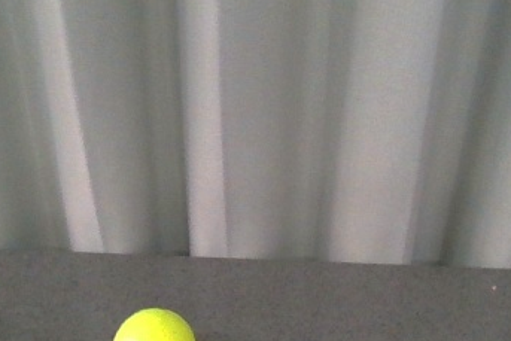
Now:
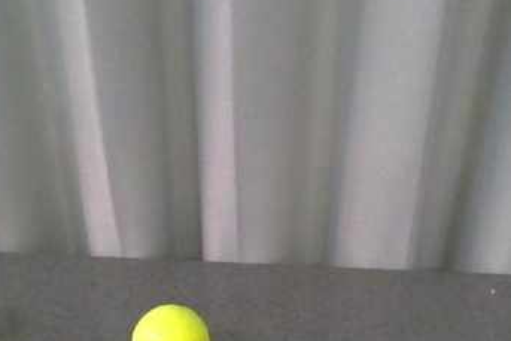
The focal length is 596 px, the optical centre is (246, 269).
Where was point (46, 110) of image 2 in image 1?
[22, 98]
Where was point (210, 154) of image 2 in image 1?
[196, 144]
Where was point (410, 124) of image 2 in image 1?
[408, 112]
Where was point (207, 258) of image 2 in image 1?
[195, 253]
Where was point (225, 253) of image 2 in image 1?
[214, 248]
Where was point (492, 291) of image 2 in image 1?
[493, 287]
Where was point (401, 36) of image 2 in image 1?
[399, 18]
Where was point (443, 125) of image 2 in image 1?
[442, 113]
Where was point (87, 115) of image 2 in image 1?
[64, 103]
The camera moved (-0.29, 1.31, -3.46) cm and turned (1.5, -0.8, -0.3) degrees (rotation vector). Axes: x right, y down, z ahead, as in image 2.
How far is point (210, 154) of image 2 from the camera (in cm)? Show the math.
Match in image 1: (196, 144)
Lens distortion: small
With the camera's turn undone = (196, 144) rotated by (-1.5, 0.8, 0.3) degrees = (205, 160)
Shift in y = 160 − 154 = 6 px, too small to triangulate
Estimated depth ≈ 65.1 cm
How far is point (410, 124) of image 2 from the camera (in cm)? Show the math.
Match in image 1: (408, 112)
Lens distortion: small
With the camera's turn undone = (408, 112) rotated by (-1.5, 0.8, 0.3) degrees = (417, 129)
Shift in x = 417 − 410 = 7 px, too small to triangulate
Estimated depth ≈ 61.6 cm
